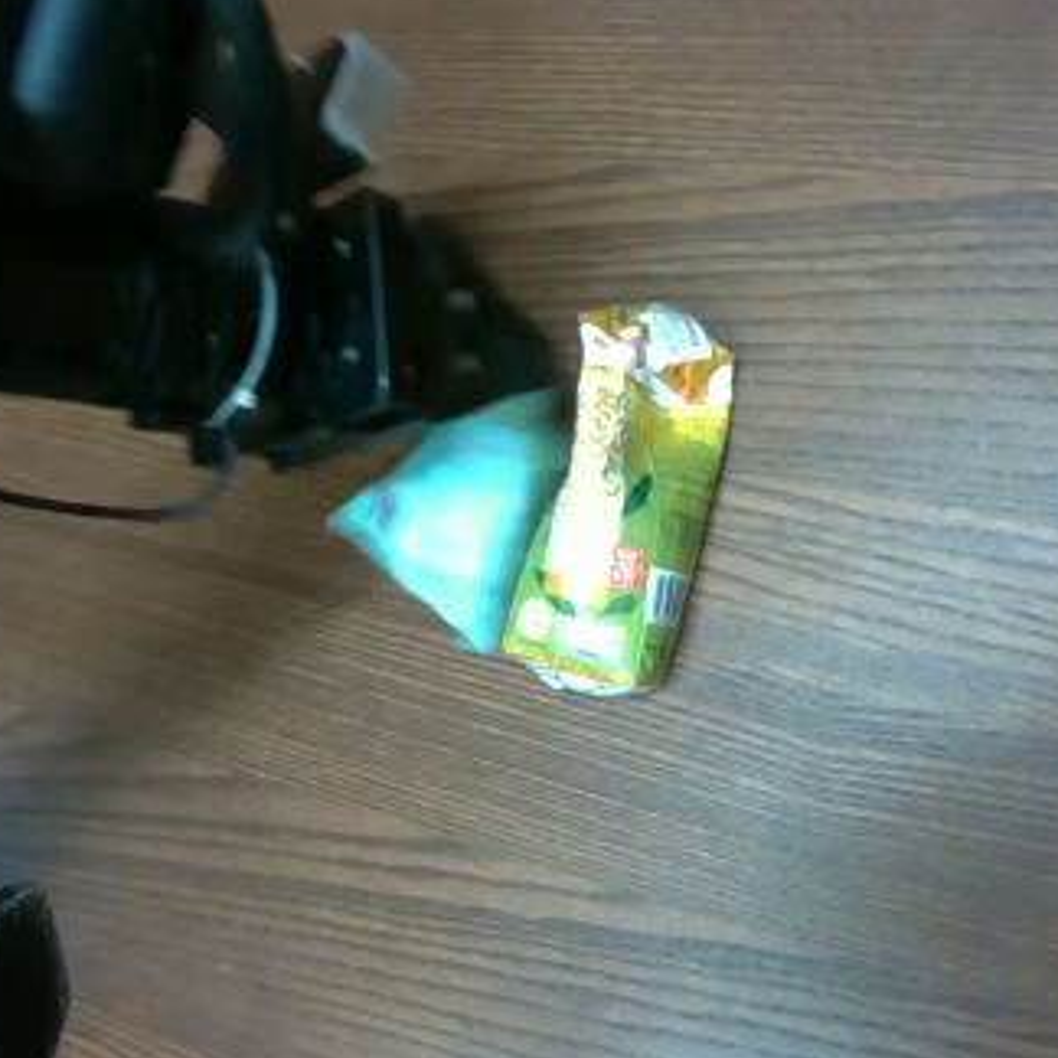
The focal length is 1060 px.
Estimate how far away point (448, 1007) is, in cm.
41.9
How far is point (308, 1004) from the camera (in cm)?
43.9
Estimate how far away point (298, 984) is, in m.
0.442
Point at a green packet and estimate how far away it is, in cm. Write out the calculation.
Location: (595, 612)
Endpoints: (577, 691), (672, 308)
Span in pixels = sqrt((672 - 577)^2 + (691 - 308)^2) = 395 px
Real span ≈ 14.1 cm
Distance = focal length * real span / span in pixels = 1060 * 14.1 / 395 = 37.8 cm
